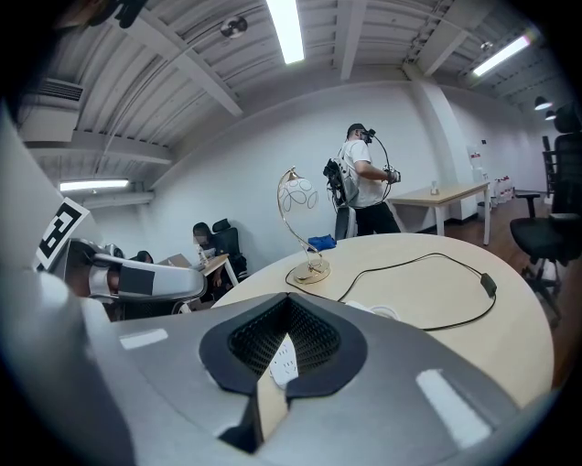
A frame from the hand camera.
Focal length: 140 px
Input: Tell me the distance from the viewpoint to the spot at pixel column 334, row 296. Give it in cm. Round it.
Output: 35 cm, roughly.
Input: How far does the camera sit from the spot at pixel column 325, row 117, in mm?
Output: 1382 mm from the camera.
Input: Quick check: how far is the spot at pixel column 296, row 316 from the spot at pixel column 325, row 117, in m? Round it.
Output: Straight line: 2.02 m.
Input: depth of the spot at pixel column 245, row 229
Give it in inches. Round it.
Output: 75 in.
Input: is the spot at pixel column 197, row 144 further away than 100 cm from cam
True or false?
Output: true
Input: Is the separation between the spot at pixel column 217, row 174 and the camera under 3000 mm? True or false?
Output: true
